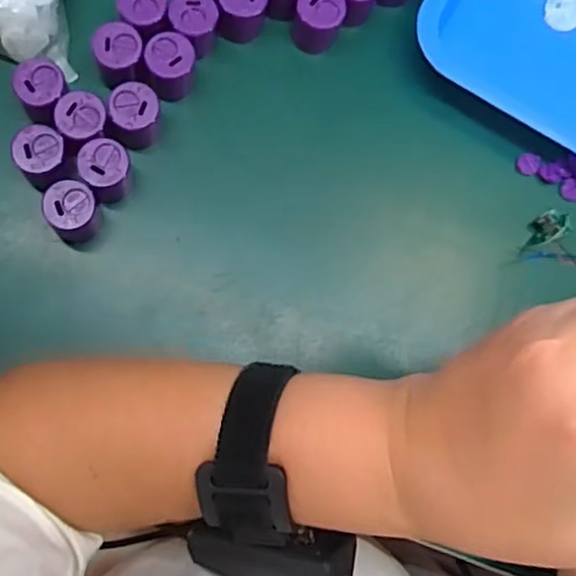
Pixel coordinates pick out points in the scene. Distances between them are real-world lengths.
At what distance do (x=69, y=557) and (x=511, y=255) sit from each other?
0.982ft

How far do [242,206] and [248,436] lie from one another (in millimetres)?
187

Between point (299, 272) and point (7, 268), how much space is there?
0.557 feet

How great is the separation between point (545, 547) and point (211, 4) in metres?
0.323

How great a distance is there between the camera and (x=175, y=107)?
404 mm

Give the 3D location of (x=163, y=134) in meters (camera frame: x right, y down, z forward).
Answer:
(-0.077, -0.095, 0.401)

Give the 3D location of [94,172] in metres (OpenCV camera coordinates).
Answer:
(-0.105, -0.063, 0.350)

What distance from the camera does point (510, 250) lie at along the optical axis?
412 millimetres

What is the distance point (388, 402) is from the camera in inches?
9.60

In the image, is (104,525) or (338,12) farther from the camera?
(338,12)

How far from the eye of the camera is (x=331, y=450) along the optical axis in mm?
236

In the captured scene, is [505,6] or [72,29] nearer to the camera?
[72,29]

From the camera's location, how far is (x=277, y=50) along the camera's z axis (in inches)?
16.39

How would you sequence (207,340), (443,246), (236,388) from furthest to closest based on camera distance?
1. (443,246)
2. (207,340)
3. (236,388)

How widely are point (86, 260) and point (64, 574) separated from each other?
18.1cm

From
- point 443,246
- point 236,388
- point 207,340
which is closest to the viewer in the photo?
point 236,388

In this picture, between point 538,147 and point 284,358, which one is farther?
point 538,147

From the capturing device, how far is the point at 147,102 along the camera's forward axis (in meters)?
0.362

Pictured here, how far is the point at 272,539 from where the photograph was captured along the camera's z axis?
27.3 cm

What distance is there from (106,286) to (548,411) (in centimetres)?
25.8

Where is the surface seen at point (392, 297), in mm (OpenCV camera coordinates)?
(62, 6, 399)

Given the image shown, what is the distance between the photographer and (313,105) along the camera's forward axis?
422 millimetres

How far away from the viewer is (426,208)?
1.393 ft
